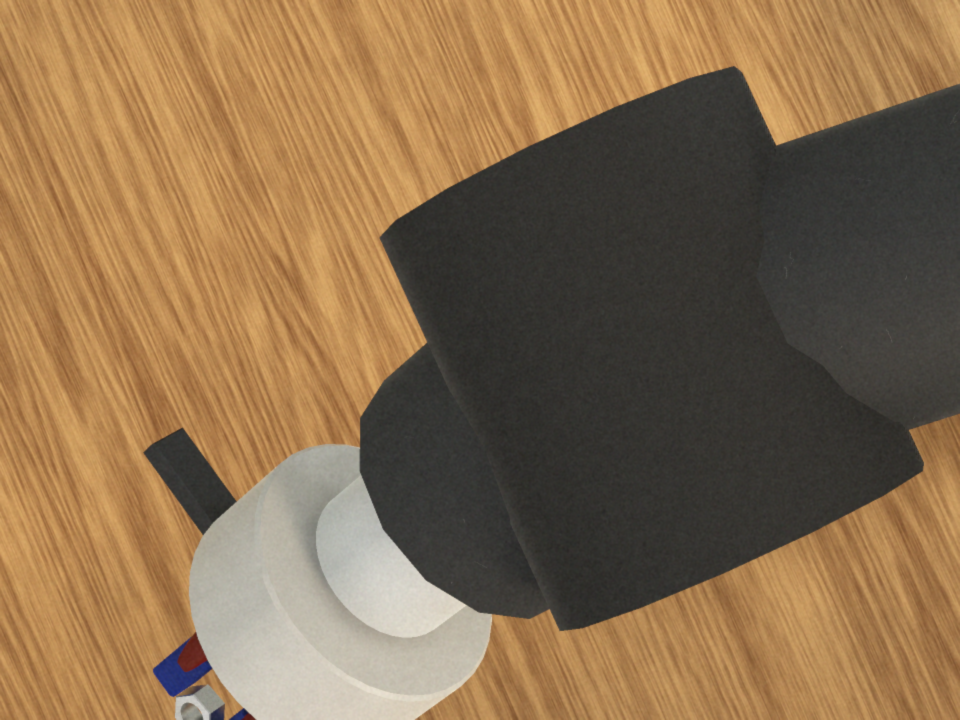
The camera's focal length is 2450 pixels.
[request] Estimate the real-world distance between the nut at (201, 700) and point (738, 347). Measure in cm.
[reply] 23.8 centimeters
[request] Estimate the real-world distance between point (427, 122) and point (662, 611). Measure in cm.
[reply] 23.3 centimeters
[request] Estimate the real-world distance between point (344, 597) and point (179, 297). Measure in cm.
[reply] 44.4 centimeters
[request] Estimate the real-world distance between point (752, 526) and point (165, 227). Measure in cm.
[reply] 56.8 centimeters
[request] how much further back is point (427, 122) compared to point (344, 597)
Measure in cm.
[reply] 42.8 centimeters
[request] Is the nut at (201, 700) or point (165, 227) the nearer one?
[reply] The nut at (201, 700)
